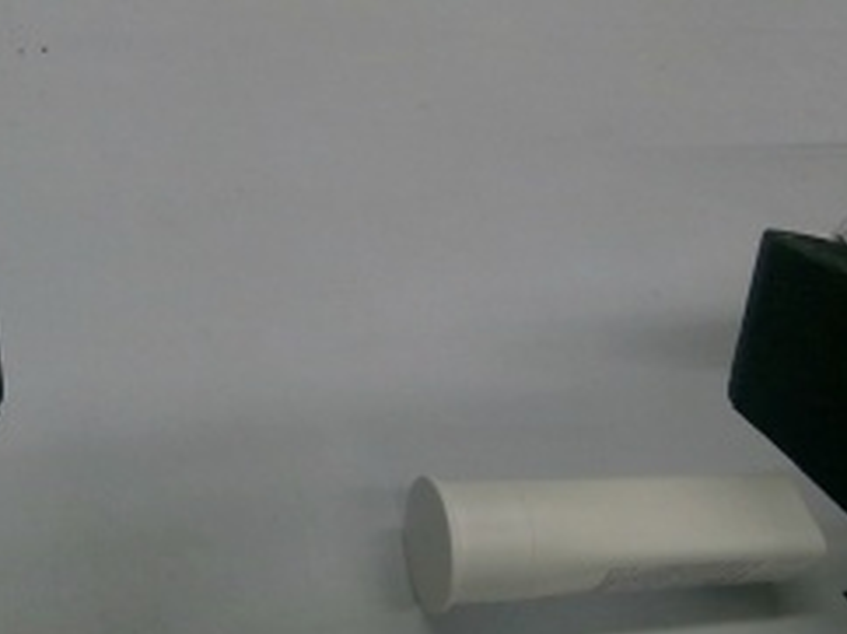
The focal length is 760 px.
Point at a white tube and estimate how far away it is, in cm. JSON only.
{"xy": [509, 541], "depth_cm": 15.2}
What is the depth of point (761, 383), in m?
0.091
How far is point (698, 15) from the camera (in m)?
0.372
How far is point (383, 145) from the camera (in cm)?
27.0
